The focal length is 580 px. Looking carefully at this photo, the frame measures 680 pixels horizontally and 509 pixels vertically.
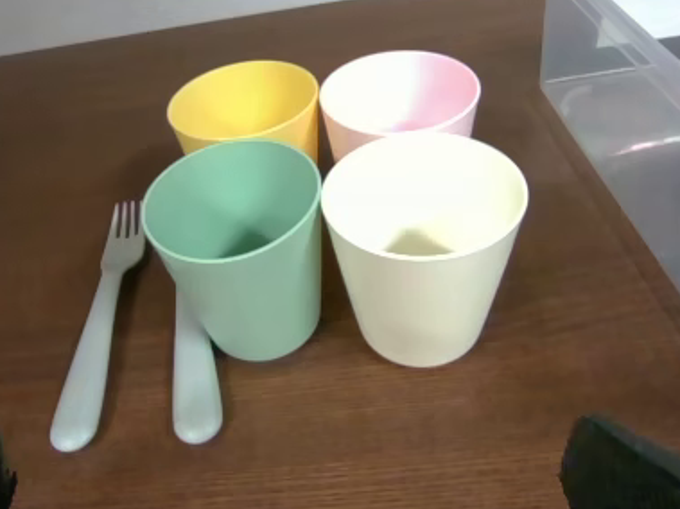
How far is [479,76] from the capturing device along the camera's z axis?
445mm

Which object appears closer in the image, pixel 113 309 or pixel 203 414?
pixel 203 414

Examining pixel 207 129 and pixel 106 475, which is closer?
pixel 106 475

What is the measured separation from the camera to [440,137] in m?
0.250

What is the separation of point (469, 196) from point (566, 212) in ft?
0.339

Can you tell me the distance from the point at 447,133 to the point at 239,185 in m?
0.099

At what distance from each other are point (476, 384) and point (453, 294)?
0.203 feet

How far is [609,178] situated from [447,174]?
0.429 ft

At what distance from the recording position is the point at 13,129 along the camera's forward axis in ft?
1.537

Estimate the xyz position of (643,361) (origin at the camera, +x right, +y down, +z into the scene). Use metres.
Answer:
(0.131, 0.046, 0.264)

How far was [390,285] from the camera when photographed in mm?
219

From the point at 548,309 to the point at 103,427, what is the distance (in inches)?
8.54

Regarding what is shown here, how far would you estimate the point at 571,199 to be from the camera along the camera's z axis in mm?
341

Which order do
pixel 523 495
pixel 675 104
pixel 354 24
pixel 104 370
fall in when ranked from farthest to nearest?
1. pixel 354 24
2. pixel 104 370
3. pixel 675 104
4. pixel 523 495

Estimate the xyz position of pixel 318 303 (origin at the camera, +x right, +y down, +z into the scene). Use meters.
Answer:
(-0.011, 0.024, 0.280)

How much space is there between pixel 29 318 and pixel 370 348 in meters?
0.192

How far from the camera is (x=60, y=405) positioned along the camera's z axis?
0.865 ft

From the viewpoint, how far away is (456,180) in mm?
258

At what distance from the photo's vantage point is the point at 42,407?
27.2 centimetres

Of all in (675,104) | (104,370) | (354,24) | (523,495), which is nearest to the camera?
(523,495)

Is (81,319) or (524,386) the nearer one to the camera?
(524,386)

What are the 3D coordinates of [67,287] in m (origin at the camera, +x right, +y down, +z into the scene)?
(-0.159, 0.019, 0.328)

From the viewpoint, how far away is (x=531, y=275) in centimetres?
30.4
